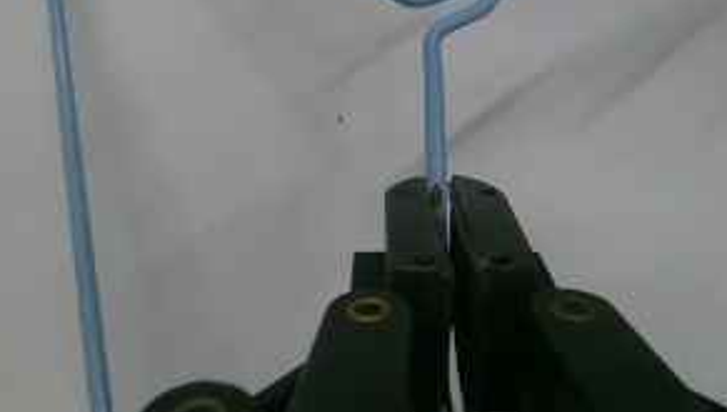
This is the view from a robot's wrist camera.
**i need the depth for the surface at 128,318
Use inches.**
Roughly 6.0 in

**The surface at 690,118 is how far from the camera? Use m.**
Roughly 0.172 m

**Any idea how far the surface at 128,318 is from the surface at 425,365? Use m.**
Roughly 0.106 m

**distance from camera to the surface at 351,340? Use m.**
Roughly 0.064 m

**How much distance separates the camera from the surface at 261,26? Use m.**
Roughly 0.187 m

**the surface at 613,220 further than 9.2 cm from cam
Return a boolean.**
True

